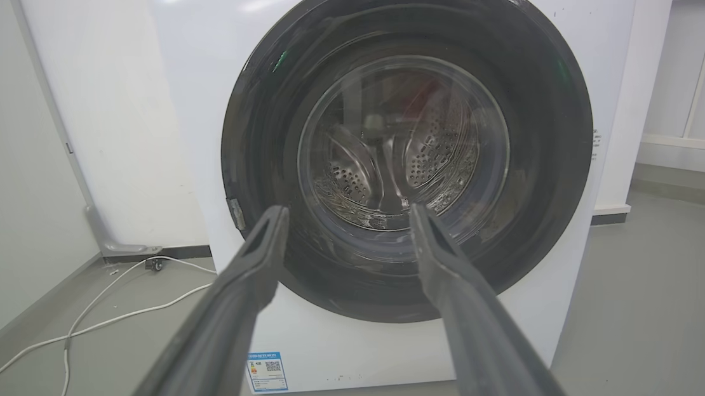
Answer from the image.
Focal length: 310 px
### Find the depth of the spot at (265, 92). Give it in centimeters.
37.7 centimeters.

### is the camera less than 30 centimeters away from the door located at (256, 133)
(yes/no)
No.

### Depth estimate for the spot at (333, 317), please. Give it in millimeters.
543 millimeters.

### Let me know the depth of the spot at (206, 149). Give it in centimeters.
42.4 centimeters.

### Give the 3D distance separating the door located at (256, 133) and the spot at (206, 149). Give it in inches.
3.3 inches.

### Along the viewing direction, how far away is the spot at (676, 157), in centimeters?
142.3 centimeters.

